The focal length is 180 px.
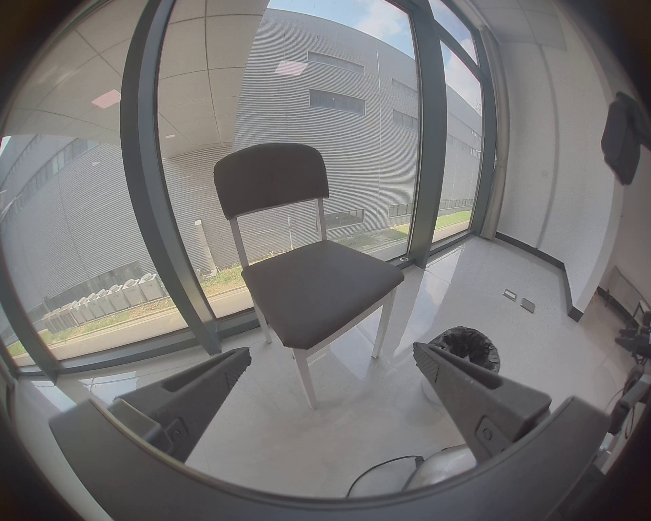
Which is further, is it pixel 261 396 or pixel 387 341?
pixel 387 341

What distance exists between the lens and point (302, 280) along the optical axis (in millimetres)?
460

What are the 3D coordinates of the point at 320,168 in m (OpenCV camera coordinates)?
(-0.020, -0.342, 0.599)

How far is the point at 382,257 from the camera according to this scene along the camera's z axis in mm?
1258

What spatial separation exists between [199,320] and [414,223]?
1449 mm

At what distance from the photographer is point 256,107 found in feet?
1.71

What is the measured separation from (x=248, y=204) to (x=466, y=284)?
4.741ft

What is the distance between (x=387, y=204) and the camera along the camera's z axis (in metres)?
1.07

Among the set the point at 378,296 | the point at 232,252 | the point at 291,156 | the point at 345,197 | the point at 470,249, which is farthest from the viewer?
the point at 470,249

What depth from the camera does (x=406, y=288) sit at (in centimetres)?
108.7

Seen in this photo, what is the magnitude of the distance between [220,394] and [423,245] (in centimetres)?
141.9

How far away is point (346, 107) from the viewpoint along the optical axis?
0.68m

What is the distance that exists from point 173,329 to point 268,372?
0.55m

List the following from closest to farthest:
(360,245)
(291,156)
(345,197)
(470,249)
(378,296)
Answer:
(378,296), (291,156), (345,197), (360,245), (470,249)

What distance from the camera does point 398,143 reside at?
91.6cm

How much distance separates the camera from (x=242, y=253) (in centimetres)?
55.7

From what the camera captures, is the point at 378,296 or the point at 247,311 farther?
the point at 247,311

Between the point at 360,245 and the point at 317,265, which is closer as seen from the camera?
the point at 317,265

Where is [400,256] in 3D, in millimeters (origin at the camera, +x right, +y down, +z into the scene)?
(598, -37, 1333)

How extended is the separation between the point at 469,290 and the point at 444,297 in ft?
0.89

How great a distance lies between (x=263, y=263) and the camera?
21.63 inches

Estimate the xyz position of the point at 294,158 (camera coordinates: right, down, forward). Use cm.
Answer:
(-10.4, -33.9, 52.1)

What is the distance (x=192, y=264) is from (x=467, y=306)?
1505mm
